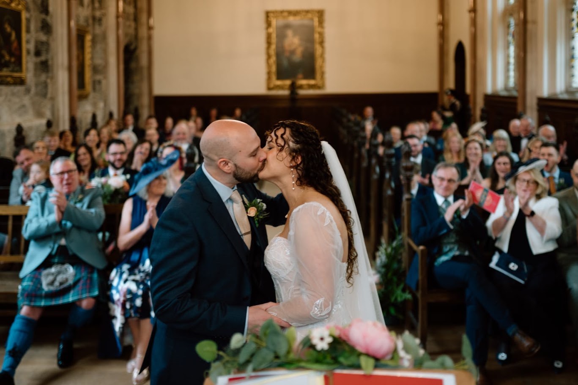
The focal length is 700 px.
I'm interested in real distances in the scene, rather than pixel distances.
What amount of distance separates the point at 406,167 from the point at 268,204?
102 inches

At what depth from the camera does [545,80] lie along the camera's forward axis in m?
12.8

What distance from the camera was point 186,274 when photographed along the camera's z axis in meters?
2.44

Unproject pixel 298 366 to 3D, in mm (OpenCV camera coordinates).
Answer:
(25, 455, 1828)

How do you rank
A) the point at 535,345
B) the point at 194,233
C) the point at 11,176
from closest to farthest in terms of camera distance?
the point at 194,233
the point at 535,345
the point at 11,176

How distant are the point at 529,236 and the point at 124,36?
14127 mm

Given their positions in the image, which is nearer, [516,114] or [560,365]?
[560,365]

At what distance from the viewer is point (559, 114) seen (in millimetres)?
11883

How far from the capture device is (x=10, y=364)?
13.8 feet

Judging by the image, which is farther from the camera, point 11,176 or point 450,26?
point 450,26

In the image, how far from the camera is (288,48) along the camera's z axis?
66.3 ft

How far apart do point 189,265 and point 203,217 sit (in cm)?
18

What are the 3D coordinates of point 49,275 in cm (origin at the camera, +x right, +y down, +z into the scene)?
(-158, 55, 461)

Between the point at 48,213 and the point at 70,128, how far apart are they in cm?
759

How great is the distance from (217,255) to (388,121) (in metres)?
18.2

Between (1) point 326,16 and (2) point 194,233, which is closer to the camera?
(2) point 194,233

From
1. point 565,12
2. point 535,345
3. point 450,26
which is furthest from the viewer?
point 450,26

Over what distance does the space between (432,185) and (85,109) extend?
10.6m

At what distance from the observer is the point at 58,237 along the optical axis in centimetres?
470

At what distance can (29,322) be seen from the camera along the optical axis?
14.6 feet

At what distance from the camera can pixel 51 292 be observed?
14.9ft

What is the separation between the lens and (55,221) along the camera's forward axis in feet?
14.9

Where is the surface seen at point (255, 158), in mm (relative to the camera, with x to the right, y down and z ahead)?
(-122, -123, 2545)
